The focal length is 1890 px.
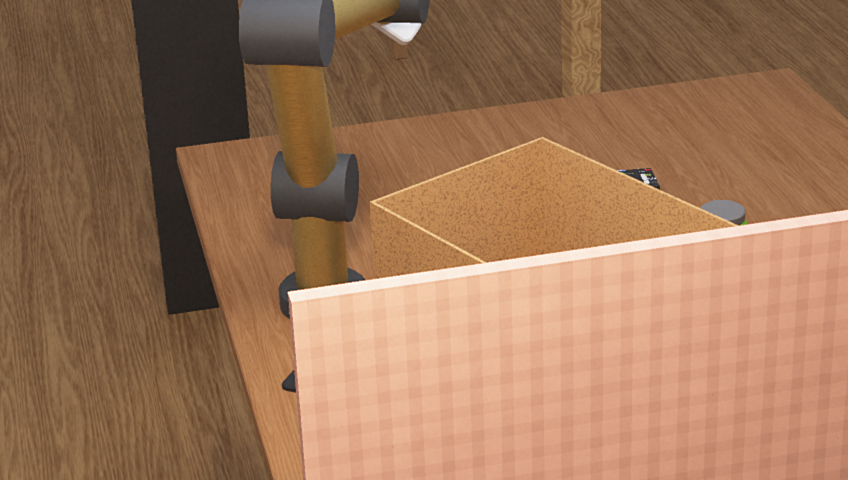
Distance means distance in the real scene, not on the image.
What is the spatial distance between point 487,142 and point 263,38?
851 millimetres

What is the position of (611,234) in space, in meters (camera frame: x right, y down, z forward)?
(0.254, -0.007, 2.560)

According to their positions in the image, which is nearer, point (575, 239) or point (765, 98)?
point (575, 239)

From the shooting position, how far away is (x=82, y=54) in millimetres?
6128

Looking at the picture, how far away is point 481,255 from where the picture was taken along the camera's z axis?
8.592ft

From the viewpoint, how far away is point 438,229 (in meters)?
2.549

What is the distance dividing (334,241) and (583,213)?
1.130ft

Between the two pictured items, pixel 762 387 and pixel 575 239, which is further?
pixel 575 239

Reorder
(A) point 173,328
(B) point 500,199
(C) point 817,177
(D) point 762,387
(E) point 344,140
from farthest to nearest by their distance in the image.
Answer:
(A) point 173,328 → (E) point 344,140 → (C) point 817,177 → (B) point 500,199 → (D) point 762,387

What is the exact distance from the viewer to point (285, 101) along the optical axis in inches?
95.79

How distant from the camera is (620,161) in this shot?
3.056 metres

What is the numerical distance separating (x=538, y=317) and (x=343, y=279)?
826 mm

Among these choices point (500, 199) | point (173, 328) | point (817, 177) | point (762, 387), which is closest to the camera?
point (762, 387)

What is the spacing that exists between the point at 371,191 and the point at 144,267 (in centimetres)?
191.3

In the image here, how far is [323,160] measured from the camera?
2510 mm

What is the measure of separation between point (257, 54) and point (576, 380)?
714mm

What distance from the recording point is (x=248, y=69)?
19.547ft

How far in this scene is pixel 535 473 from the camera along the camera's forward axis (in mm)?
1916

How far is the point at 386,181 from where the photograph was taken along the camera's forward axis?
119.02 inches

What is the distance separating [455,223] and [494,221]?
72 millimetres

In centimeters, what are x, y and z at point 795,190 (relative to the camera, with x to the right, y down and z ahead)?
(57.8, -7.7, 293.8)

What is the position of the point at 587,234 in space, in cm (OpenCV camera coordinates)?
(22.6, -0.8, 260.2)

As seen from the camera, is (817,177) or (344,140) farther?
(344,140)
